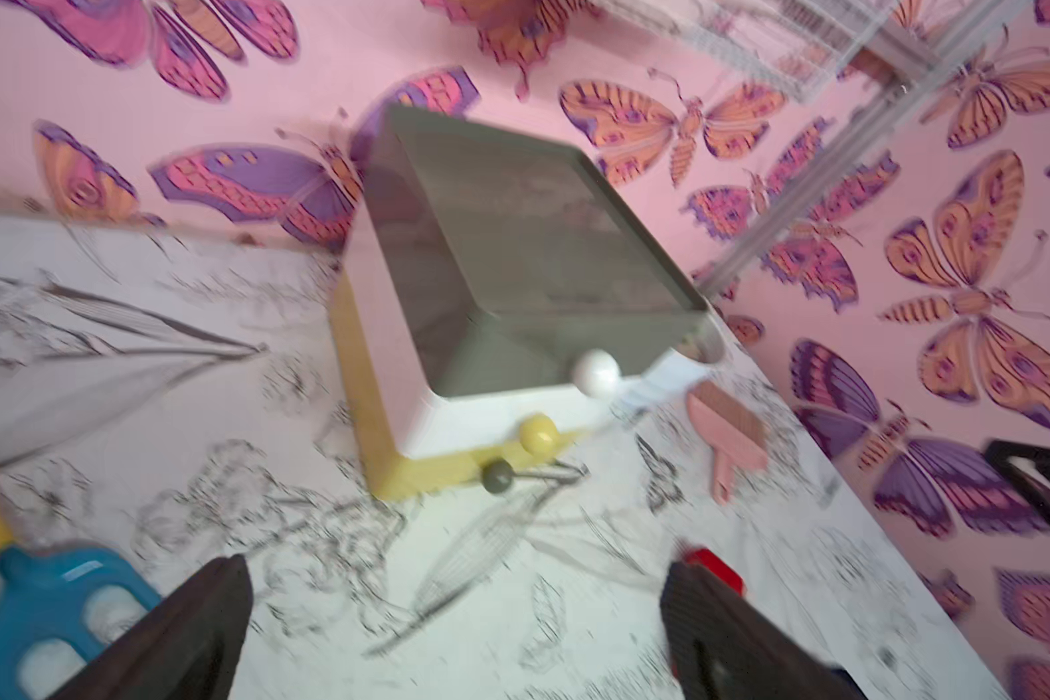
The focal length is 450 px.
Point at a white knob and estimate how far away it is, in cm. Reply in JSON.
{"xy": [597, 372], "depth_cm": 27.7}
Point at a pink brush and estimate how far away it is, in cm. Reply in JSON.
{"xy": [730, 428], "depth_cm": 59.8}
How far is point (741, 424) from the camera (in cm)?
61.4
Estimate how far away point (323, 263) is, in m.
0.518
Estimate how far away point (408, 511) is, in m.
0.372
